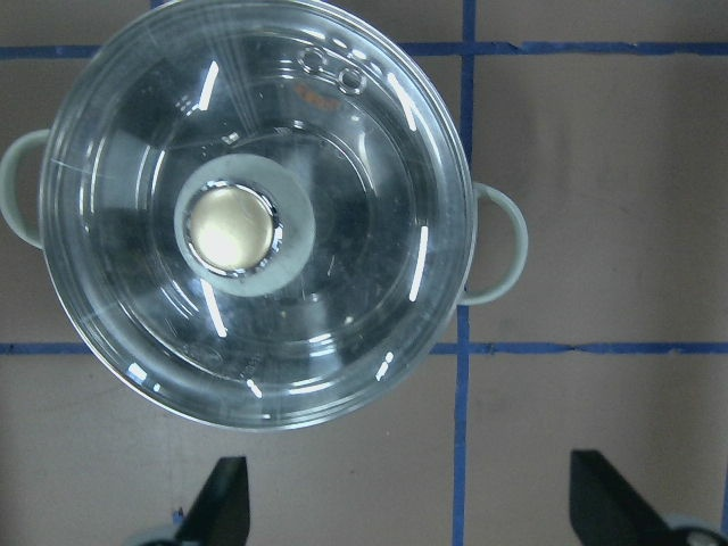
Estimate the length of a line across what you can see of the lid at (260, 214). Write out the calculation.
True size ≈ 24.3 cm
Opposite edges: (41, 214), (472, 214)
Size in the image = 472 - 41 = 431 px
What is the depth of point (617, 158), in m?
0.417
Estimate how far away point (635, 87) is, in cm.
41.0
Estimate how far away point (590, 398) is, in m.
0.444
